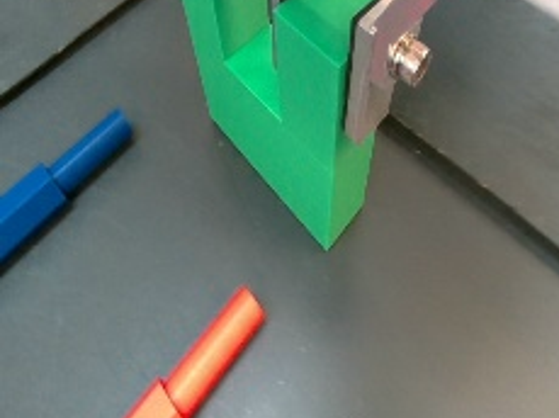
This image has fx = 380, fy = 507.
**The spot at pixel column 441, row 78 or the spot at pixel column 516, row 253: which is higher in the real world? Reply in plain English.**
It's the spot at pixel column 441, row 78.

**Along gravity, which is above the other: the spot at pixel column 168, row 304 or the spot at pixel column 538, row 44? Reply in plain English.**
It's the spot at pixel column 538, row 44.

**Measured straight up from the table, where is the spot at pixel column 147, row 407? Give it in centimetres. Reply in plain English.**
It's 2.0cm up.

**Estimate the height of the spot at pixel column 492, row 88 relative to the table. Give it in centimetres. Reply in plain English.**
It's 3.6cm up.

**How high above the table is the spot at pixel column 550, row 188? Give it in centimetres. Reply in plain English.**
Its height is 2.2cm.

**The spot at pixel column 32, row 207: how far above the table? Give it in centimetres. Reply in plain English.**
Its height is 1.6cm.

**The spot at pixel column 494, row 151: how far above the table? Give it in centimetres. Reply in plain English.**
Its height is 2.1cm.

